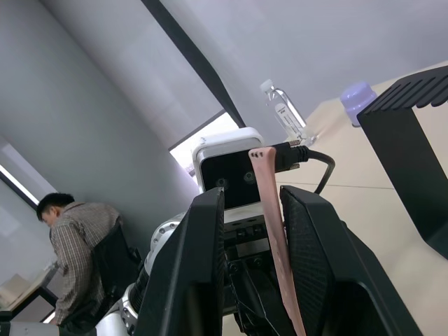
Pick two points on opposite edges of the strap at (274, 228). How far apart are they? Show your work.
Real size ≈ 5.9 cm
Opposite edges: (261, 147), (289, 317)
Size in pixels = sqrt((289 - 261)^2 + (317 - 147)^2) = 172 px
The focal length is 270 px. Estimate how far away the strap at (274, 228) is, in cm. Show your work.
Distance = focal length * real size / size in pixels = 270 * 5.9 / 172 = 9.3 cm
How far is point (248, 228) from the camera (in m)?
0.17
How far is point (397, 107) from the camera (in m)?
0.20
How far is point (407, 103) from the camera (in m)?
0.19
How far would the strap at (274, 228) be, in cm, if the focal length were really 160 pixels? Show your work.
Distance = focal length * real size / size in pixels = 160 * 5.9 / 172 = 5.5 cm
